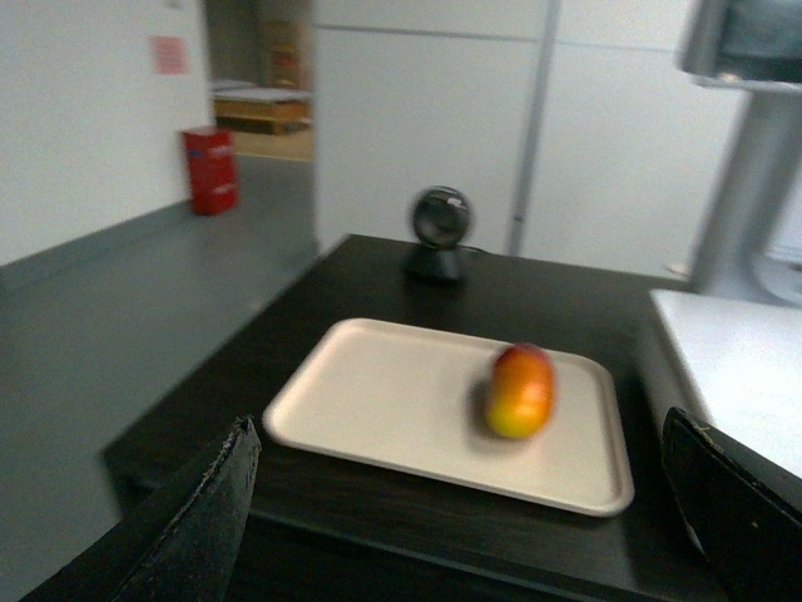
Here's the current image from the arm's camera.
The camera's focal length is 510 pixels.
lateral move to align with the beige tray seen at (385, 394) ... 3.6 cm left.
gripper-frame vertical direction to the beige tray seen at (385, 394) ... Down.
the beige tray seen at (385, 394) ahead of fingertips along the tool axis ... 30.8 cm.
